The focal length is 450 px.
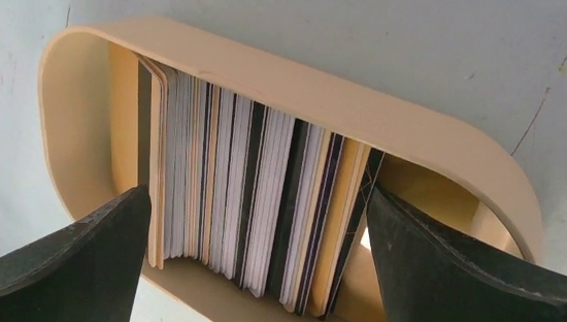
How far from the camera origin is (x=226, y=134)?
15.3 cm

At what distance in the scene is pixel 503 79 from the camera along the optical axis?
13.4 centimetres

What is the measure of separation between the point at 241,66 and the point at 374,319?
10.6cm

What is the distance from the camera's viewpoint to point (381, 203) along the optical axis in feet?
0.442

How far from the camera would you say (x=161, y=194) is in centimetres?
16.5

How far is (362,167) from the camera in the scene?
139mm

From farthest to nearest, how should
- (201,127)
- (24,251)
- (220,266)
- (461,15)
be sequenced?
(220,266), (201,127), (461,15), (24,251)

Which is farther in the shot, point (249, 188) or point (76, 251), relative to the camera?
point (249, 188)

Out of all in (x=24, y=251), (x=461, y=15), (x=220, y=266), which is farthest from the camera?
(x=220, y=266)

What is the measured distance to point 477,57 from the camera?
13.4cm

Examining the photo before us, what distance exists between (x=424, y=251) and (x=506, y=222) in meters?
0.024

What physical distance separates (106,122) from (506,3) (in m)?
0.170

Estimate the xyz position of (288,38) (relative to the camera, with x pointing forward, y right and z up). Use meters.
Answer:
(0.163, 0.002, 0.045)

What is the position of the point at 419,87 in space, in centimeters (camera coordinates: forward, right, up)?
(14.7, 4.4, 2.4)

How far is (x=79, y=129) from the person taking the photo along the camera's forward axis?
0.653ft

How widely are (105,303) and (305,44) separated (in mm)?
107

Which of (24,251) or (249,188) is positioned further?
(249,188)

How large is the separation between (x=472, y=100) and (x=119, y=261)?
0.114m

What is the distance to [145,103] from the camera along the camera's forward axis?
0.156 m

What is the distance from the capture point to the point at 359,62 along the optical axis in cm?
15.3

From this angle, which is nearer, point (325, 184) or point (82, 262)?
point (82, 262)

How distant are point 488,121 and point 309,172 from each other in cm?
5.8

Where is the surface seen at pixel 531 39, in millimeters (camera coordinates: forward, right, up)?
(126, 69, 34)
